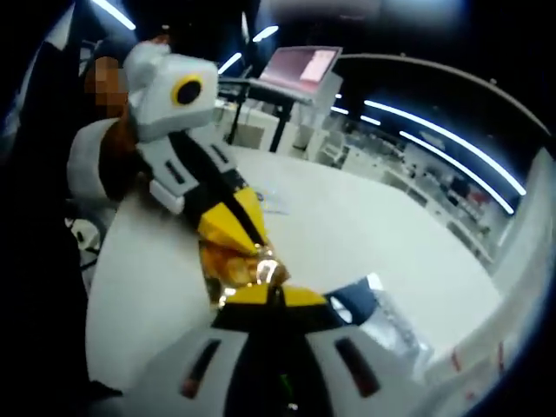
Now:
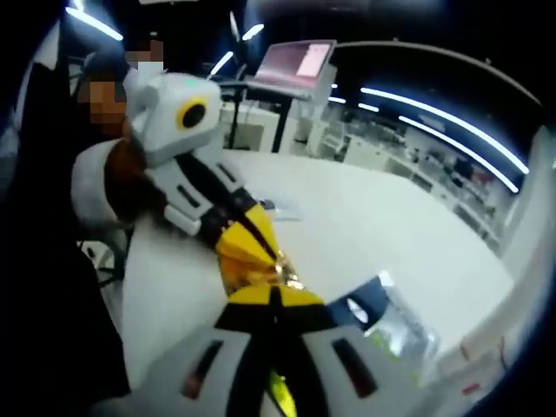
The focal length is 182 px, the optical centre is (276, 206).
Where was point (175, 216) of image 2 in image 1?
[159, 192]
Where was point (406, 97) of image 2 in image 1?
[408, 113]
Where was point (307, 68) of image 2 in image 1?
[310, 73]
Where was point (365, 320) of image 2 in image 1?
[349, 320]
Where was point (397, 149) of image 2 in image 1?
[395, 163]
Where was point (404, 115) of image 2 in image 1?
[405, 130]
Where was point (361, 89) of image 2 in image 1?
[365, 102]
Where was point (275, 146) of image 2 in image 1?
[273, 147]
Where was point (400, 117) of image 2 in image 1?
[400, 132]
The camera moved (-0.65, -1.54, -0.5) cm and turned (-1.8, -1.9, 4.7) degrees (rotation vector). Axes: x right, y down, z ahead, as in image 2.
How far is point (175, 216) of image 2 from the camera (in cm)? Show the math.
Same point in image 1: (159, 192)
Lens distortion: too large to triangulate
Depth by eye ≈ 12.4 cm
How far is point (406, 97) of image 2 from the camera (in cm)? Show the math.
Same point in image 1: (408, 113)
Lens distortion: too large to triangulate
Depth by eye ≈ 314.1 cm
